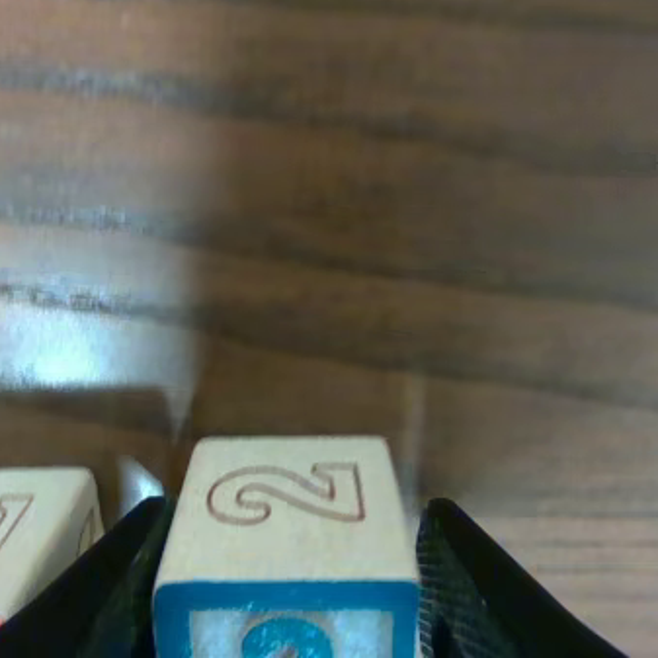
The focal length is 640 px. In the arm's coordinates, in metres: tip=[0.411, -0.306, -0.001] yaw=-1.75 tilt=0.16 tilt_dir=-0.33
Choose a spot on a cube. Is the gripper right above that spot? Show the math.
Cube: pixel (289, 567)
Going straight down, the gripper lands at: (285, 531)
Error right in the image ~ 0.000 m
Error up in the image ~ 0.011 m, after correcting for the viewing angle (in raw pixels, the point is below the landing spot)
Image right, in the arm's axes = (cos(yaw), sin(yaw)) = (cos(-1.75), sin(-1.75)) = (-0.178, -0.984)
Image up, in the arm's axes = (-sin(yaw), cos(yaw)) = (0.984, -0.178)
Move = error right * image right + error up * image up = 0.000 * (-0.178, -0.984) + 0.011 * (0.984, -0.178) = (0.011, -0.002) m
New position = tip + move = (0.411, -0.306) + (0.011, -0.002) = (0.422, -0.308) m
Length of the move = sqrt(0.011**2 + (-0.002)**2) = 0.011 m
Lined up (within 0.02 m)? 0.011 < 0.02, so yes
